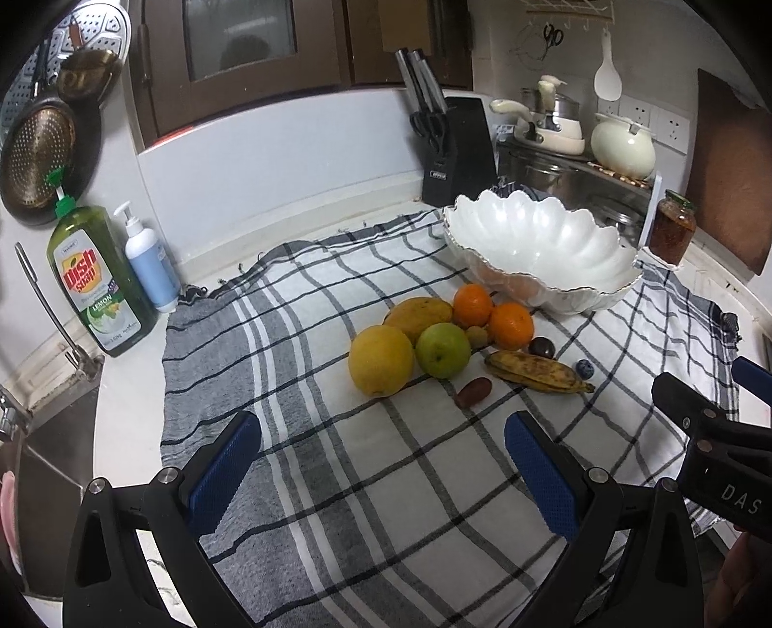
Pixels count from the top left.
Prompt: The spotted banana would fall on which page of a book spread, right or left, if the image is printed mirrored?
Response: left

Prompt: A sideways reach starts at the lemon and ends at the spotted banana. Which image direction is that, left or right?
Response: right

